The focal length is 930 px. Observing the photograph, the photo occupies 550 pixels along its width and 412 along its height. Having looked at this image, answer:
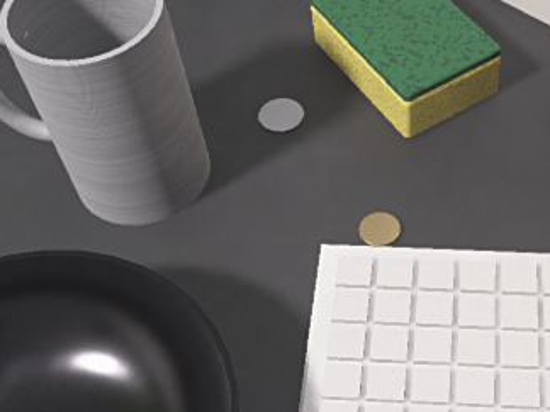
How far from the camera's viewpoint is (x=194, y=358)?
1.309ft

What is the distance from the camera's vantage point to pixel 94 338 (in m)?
0.43

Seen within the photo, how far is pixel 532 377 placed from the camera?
1.255ft

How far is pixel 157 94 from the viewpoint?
42.8cm

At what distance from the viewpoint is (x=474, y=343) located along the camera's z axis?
1.300 feet
